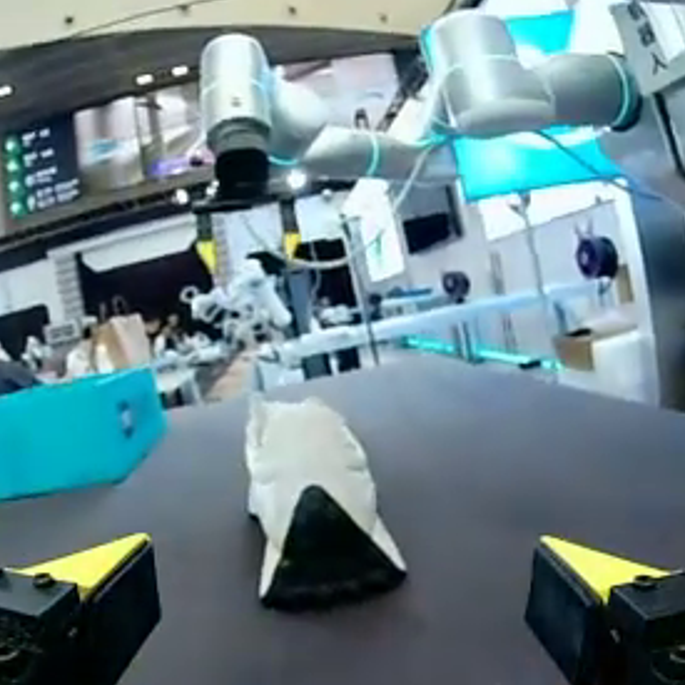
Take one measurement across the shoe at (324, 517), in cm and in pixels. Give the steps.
Real size ≈ 12.6 cm
Opposite edges: (310, 397), (335, 603)
Apparent size = √((335 − 310)² + (603 − 397)²) = 208 px
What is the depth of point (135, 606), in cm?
9.0
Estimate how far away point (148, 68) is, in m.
5.62
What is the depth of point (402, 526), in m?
0.39
